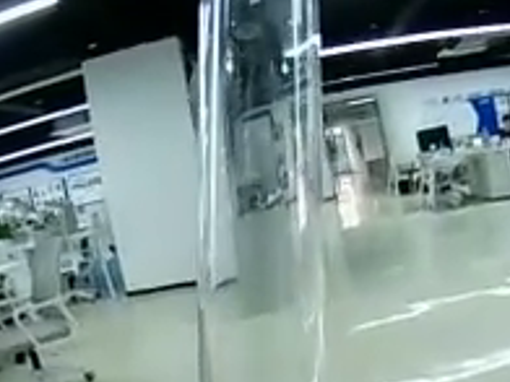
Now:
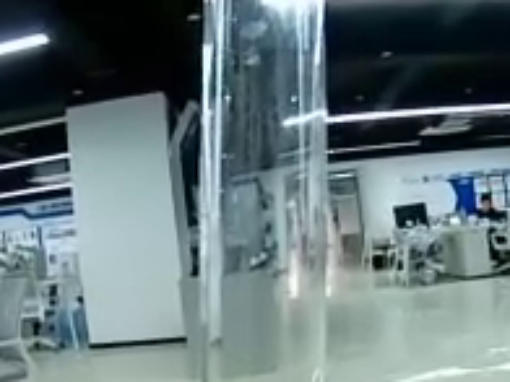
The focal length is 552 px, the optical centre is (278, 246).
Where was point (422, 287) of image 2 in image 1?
[449, 210]
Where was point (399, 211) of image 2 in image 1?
[421, 135]
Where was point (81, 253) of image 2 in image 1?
[109, 202]
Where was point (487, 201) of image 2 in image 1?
[509, 121]
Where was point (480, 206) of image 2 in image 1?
[502, 126]
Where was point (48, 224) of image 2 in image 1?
[73, 175]
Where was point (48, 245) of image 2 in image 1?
[74, 196]
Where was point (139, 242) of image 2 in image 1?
[166, 186]
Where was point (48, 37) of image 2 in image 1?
out of view
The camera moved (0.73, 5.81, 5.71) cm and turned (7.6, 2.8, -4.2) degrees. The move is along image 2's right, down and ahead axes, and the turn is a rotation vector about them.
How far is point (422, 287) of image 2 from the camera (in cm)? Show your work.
Match in image 1: (449, 210)
Lens distortion: too large to triangulate
Depth ~ 580.9 cm
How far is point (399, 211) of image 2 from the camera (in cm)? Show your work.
Match in image 1: (421, 135)
Lens distortion: too large to triangulate
Depth ~ 558.0 cm
